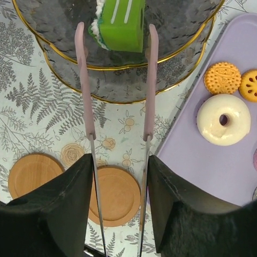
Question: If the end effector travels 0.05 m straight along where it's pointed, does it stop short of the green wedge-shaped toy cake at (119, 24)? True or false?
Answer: True.

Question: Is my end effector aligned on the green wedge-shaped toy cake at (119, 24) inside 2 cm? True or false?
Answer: False.

